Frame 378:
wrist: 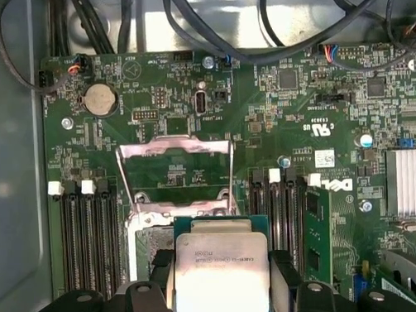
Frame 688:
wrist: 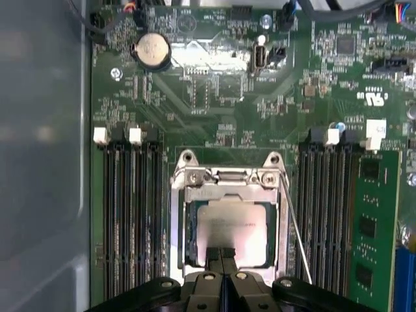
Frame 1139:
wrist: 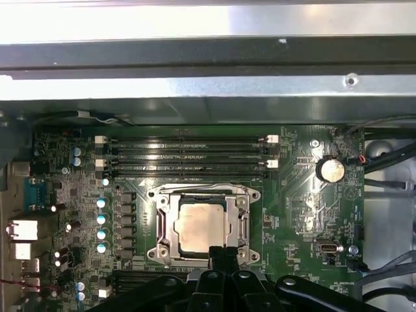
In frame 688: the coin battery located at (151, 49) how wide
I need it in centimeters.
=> 2.5 cm.
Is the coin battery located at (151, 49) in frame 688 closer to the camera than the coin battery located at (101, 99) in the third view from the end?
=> Yes.
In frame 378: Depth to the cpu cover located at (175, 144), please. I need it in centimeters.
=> 21.6 cm.
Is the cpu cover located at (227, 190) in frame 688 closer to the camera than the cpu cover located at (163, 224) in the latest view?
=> Yes.
